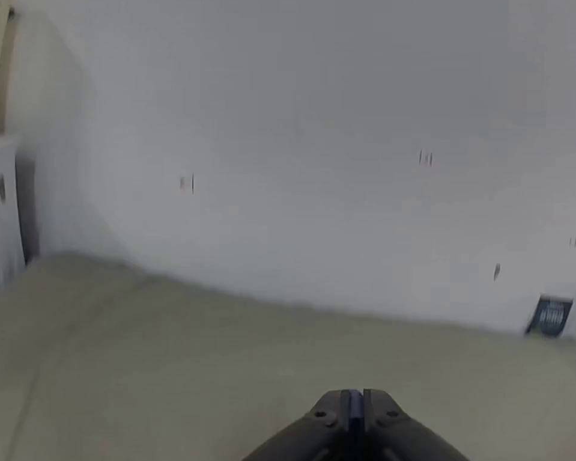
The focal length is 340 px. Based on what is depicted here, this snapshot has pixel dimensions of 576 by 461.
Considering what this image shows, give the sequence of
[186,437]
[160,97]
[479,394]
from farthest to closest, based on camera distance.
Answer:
[160,97] > [479,394] > [186,437]

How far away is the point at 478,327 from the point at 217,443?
89.1cm

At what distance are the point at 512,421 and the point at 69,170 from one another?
4.869ft

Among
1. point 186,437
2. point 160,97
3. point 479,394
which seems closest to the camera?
point 186,437

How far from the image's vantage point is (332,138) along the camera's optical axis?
88.0 cm

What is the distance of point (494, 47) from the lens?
747 millimetres

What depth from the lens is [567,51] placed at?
2.304ft

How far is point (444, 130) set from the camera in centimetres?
83.3

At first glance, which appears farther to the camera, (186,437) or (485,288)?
(485,288)

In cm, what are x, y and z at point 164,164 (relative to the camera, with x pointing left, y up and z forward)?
(36.3, 18.9, 95.6)

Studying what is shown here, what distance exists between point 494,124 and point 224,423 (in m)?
1.000

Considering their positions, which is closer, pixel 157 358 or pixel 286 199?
pixel 157 358

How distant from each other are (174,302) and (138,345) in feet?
0.763

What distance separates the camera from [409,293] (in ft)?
3.203

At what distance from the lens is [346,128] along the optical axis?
868mm

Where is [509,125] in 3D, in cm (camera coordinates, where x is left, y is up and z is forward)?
(-61.4, 31.1, 80.1)

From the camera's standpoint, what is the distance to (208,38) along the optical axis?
0.844 metres

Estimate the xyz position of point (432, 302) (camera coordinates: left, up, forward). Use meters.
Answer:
(-0.446, -0.226, 0.977)

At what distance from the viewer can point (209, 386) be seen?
0.694 m

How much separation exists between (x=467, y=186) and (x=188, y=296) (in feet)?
2.963

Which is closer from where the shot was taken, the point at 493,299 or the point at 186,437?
the point at 186,437

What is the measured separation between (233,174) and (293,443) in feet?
2.952

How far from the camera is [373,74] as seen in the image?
82.0 centimetres
